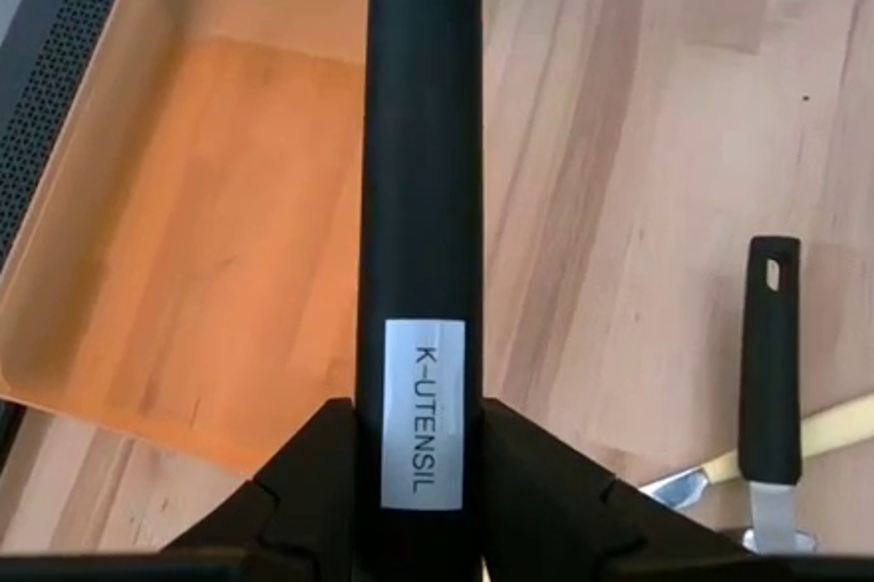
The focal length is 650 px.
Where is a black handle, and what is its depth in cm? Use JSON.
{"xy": [769, 356], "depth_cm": 30.5}
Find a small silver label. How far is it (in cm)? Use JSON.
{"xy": [424, 436], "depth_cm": 9.3}
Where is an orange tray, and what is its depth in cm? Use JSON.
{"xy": [167, 328], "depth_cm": 36.2}
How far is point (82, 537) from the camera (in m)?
0.340
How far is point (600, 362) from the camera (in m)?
0.340
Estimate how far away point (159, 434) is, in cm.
34.5
